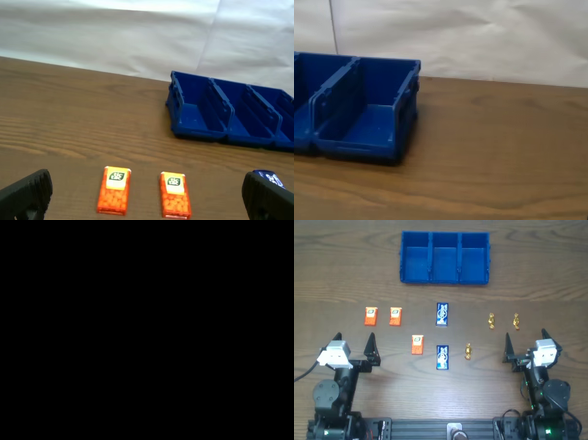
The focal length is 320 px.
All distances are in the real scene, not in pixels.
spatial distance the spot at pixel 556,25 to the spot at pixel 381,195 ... 41.2 cm.
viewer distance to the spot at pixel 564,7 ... 53.4 cm.
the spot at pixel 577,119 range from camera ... 49.8 cm.
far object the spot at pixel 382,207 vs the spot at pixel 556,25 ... The spot at pixel 556,25.
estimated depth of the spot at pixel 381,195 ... 34.0 cm.
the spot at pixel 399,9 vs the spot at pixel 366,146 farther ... The spot at pixel 399,9.
